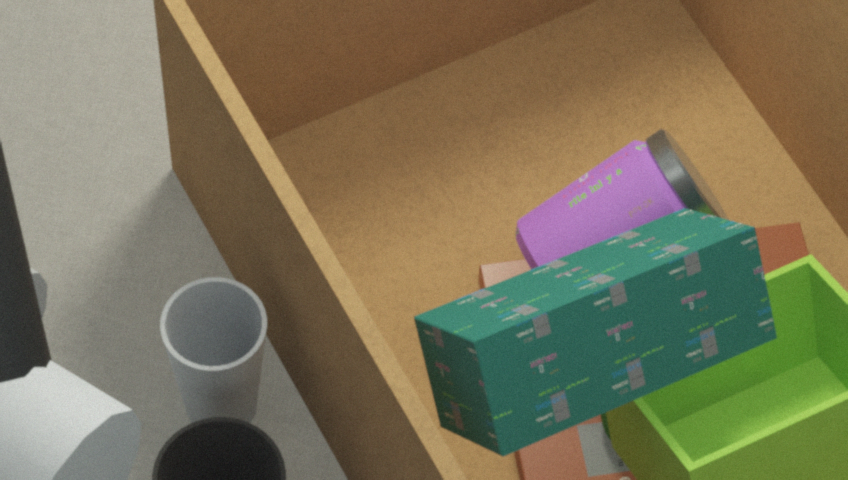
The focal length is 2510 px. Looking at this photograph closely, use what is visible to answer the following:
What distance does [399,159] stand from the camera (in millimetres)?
1753

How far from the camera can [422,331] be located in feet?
4.745

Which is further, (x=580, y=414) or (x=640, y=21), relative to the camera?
(x=640, y=21)

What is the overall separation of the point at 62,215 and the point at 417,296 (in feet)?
0.826

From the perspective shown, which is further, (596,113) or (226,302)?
(596,113)

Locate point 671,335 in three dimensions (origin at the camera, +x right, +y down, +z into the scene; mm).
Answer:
(143, 55, 1448)

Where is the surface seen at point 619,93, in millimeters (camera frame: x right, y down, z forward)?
(139, -104, 1786)

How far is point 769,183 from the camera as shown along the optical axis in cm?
175.1

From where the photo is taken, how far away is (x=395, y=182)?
174.3 cm

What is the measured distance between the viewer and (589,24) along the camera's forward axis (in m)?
1.816

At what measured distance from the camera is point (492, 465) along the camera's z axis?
5.361ft

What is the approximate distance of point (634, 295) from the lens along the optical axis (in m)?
1.432

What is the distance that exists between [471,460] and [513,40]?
336mm

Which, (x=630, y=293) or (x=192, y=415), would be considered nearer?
(x=630, y=293)

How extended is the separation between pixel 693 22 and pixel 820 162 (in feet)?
0.535

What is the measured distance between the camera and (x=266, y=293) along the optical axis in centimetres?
162.6

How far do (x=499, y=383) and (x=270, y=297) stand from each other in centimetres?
26.5

